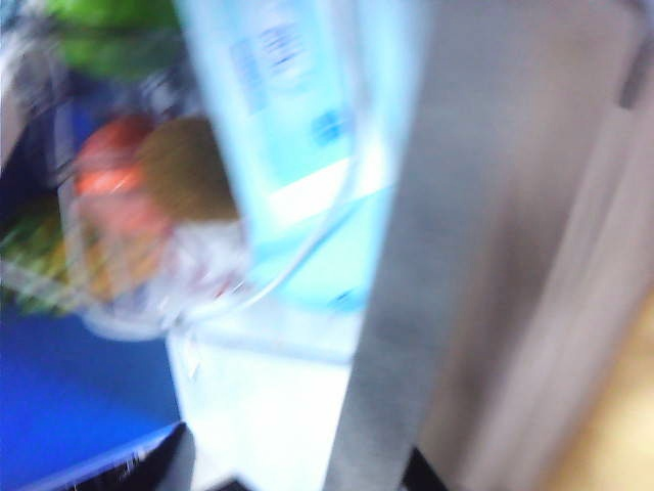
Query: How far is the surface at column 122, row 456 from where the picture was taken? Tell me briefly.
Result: Its depth is about 47.0 centimetres.
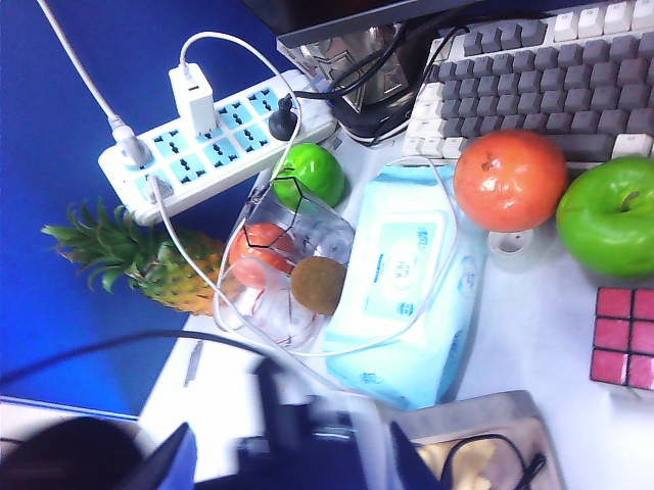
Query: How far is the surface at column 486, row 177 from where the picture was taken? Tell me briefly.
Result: Its depth is about 33.3 centimetres.
